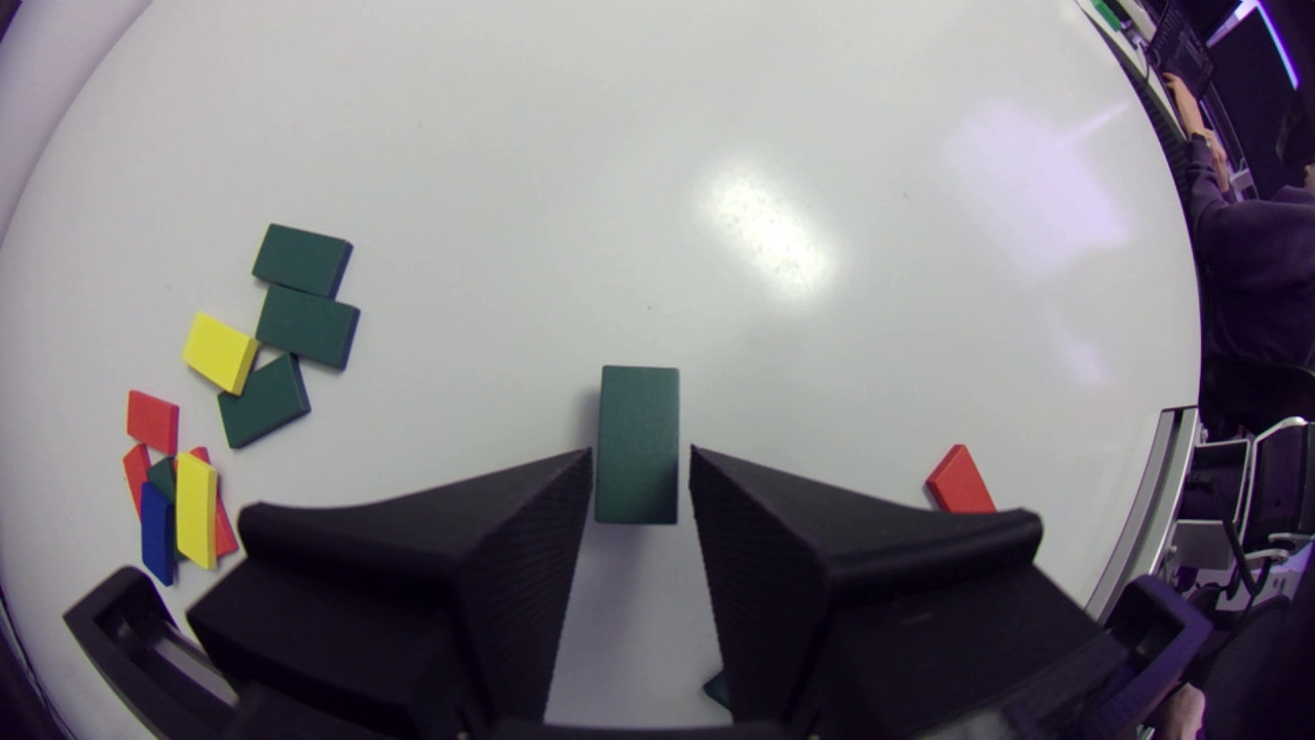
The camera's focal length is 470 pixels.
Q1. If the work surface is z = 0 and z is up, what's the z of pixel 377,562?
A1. Around 9.2 cm.

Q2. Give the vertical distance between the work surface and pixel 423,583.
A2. Around 9.1 cm.

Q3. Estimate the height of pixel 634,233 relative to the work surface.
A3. Around 0.0 cm.

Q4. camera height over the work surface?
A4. Around 14.1 cm.

